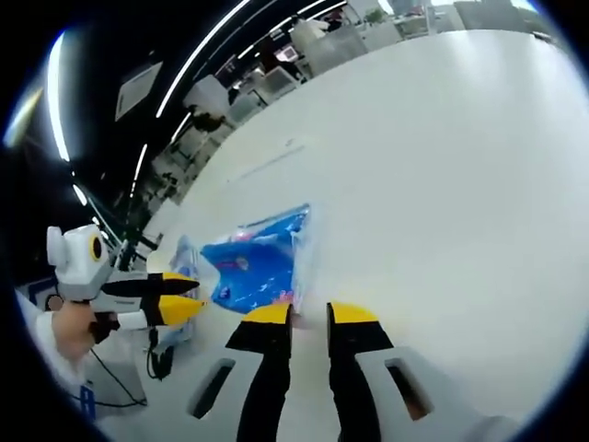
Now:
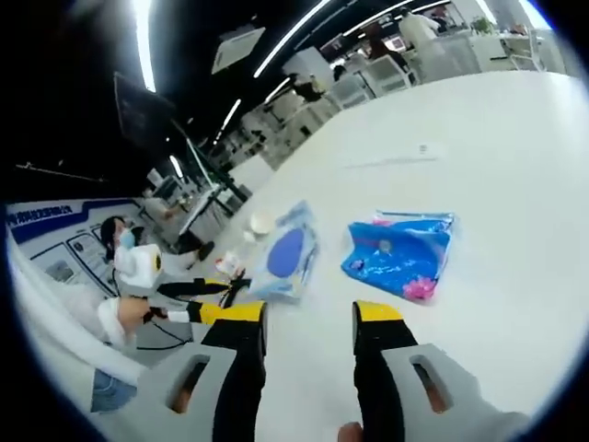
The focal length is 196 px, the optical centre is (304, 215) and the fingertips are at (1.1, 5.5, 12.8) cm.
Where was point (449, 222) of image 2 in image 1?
[305, 213]
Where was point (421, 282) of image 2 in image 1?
[285, 297]
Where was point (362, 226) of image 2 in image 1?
[212, 248]
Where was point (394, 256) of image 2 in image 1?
[255, 273]
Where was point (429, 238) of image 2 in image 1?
[275, 240]
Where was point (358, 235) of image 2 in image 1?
[216, 259]
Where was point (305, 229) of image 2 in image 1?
[189, 266]
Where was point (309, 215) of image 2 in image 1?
[191, 249]
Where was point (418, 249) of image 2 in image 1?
[274, 257]
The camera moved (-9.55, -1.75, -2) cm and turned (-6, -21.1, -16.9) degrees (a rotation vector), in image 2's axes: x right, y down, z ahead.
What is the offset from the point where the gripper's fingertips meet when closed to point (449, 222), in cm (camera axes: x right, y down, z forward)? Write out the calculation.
Same point in image 1: (305, 213)
Lens distortion: too large to triangulate
Estimated depth: about 17.9 cm
Right of the camera: about 16.6 cm
Down from the camera: about 0.7 cm
Offset = (right, down, depth) - fingertips = (16.6, 0.7, 17.9) - (1.1, 5.5, 12.8) = (15.5, -4.8, 5.1) cm
Would closing now pinch that exact spot? no
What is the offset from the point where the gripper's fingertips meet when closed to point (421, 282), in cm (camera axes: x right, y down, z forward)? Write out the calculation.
Same point in image 1: (285, 297)
Lens distortion: too large to triangulate
Estimated depth: about 16.1 cm
Right of the camera: about 11.7 cm
Down from the camera: about 6.6 cm
Offset = (right, down, depth) - fingertips = (11.7, 6.6, 16.1) - (1.1, 5.5, 12.8) = (10.6, 1.1, 3.3) cm
Would closing now pinch that exact spot? no
